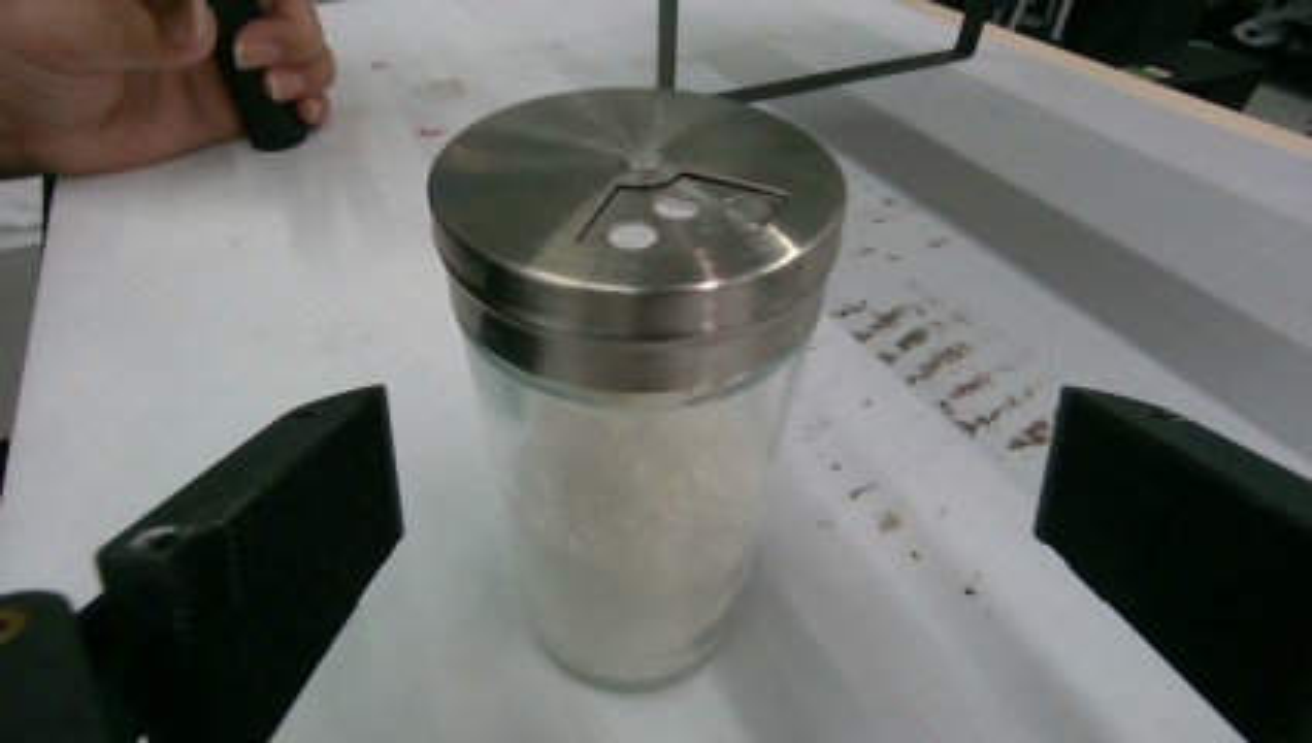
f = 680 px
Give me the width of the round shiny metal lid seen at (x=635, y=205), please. 4.3cm
